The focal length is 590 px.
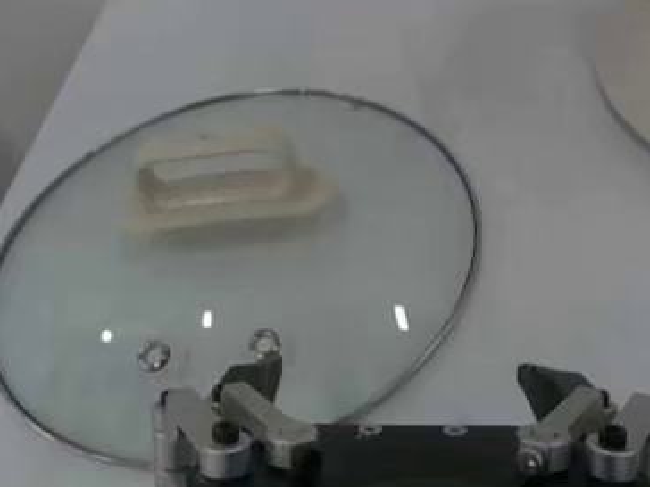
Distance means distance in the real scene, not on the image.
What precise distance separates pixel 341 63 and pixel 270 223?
188 mm

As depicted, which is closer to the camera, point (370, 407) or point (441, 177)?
point (370, 407)

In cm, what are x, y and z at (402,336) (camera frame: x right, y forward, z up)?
(3.9, 29.0, -4.6)

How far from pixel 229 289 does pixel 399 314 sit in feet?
0.306

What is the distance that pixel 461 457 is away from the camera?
0.484 feet

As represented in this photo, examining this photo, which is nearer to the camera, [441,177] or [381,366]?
[381,366]

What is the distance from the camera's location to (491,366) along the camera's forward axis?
0.276 metres

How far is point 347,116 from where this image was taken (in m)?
0.412

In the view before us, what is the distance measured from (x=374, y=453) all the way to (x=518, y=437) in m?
0.039

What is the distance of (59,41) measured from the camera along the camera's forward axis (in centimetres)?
67.0

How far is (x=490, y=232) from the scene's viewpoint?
1.089 feet

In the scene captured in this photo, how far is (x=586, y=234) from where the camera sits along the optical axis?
0.320 m

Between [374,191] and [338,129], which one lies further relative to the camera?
[338,129]

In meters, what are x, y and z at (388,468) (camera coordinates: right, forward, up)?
(0.016, 0.145, -0.055)

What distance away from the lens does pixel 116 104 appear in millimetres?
480

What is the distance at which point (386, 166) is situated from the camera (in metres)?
0.372

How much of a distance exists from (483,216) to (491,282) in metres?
0.048
